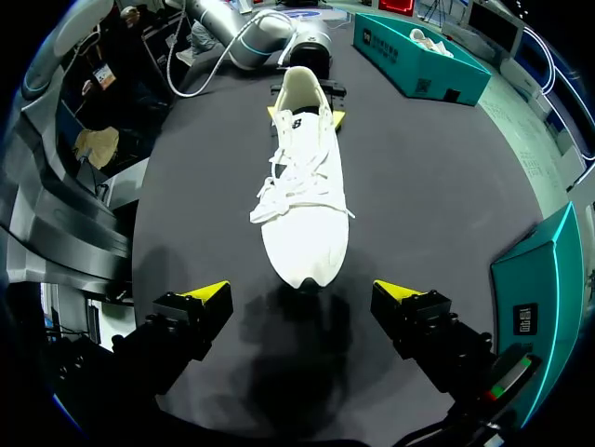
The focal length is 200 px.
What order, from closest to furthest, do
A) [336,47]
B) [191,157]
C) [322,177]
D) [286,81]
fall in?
[322,177], [286,81], [191,157], [336,47]

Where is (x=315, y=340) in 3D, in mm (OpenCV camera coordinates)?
(17, 153, 204)

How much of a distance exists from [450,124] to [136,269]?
71.4 cm

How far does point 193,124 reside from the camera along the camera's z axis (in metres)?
0.368

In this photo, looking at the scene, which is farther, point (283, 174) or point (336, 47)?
point (336, 47)

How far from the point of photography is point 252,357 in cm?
19.8

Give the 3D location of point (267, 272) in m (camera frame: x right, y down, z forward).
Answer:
(-0.044, 0.074, 0.241)

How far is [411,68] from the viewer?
295 mm

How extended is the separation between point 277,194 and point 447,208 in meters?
0.265

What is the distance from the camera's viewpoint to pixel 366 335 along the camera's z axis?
7.90 inches

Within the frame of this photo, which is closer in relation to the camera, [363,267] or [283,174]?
[283,174]

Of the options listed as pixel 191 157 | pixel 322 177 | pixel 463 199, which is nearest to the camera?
pixel 322 177

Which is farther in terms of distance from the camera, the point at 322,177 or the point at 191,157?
the point at 191,157

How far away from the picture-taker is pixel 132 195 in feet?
1.918

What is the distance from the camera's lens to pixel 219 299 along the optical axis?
0.301 feet

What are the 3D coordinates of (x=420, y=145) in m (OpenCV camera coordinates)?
(0.221, -0.127, 0.302)

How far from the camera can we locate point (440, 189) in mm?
266

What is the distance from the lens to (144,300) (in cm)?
22.8

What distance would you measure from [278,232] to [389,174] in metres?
0.200

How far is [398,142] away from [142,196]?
1.665 feet

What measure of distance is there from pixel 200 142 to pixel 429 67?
519 mm

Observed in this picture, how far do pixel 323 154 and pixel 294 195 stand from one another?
54 millimetres

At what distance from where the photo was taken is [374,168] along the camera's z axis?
28.9 cm
